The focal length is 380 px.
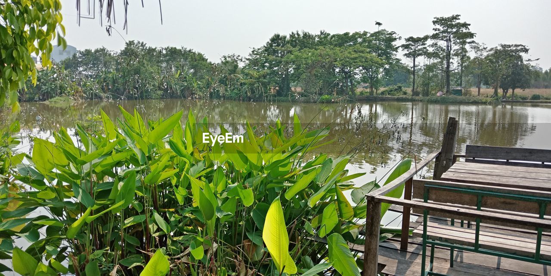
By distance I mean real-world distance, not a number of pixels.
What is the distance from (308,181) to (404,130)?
10.4m

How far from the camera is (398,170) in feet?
5.71

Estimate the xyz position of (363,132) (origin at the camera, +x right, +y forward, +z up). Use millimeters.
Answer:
(1894, 8172, 115)

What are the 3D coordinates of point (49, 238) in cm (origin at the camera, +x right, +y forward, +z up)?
(-85, 144, -38)

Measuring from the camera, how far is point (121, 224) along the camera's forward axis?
1364mm

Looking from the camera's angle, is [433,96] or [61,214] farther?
[433,96]

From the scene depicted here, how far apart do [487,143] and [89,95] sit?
9922 millimetres

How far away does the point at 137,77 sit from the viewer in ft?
7.29

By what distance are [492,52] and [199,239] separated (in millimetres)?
31106

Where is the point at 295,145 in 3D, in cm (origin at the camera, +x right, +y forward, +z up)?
(10, 199, -4)

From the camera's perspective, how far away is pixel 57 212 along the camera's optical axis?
1.49m

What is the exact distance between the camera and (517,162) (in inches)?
125

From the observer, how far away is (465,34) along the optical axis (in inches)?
1088

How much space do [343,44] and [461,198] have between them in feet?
110

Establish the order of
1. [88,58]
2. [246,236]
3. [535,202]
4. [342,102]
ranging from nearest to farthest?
[535,202], [246,236], [342,102], [88,58]

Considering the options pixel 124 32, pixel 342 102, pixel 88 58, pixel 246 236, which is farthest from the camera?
pixel 88 58

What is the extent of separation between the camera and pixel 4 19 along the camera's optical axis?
1.57m

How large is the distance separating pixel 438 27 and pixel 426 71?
10.9ft

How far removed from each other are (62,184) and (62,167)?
18cm

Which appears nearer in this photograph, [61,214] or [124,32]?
[124,32]

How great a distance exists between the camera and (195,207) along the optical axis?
1.51 metres

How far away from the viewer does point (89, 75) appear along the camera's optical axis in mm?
2715

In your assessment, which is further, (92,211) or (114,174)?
(114,174)
